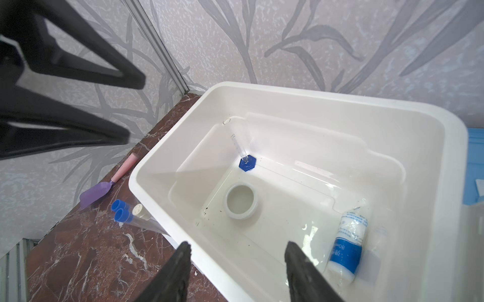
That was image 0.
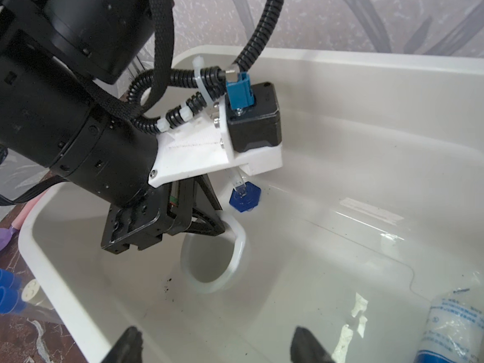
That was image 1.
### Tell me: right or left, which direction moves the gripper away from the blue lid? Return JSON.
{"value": "right"}

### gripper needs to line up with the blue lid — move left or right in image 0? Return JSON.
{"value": "left"}

